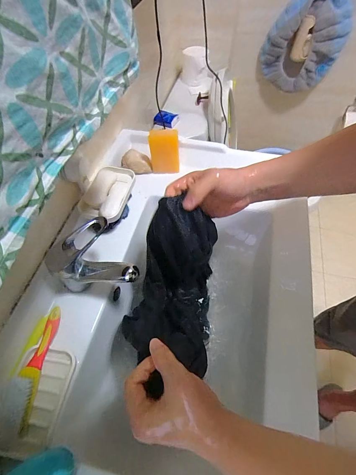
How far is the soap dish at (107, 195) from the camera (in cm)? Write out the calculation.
Edge pixels: (116, 167), (91, 220)
Actual span parallel to the image plane ≈ 12.1 cm
Span in the image = sqrt((116 - 91)^2 + (220 - 167)^2) = 59 px
Focal length ≈ 250 px
Depth = focal length * actual span / span in the image = 250 * 12.1 / 59 = 51.3 cm
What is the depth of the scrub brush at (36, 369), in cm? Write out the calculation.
Edge pixels: (58, 307), (20, 435)
Actual span parallel to the image plane ≈ 20.0 cm
Span in the image = sqrt((58 - 20)^2 + (435 - 307)^2) = 134 px
Depth = focal length * actual span / span in the image = 250 * 20.0 / 134 = 37.3 cm
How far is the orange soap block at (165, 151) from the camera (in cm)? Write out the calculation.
Edge pixels: (163, 129), (163, 173)
Actual span parallel to the image plane ≈ 10.3 cm
Span in the image = 173 - 129 = 44 px
Depth = focal length * actual span / span in the image = 250 * 10.3 / 44 = 58.5 cm
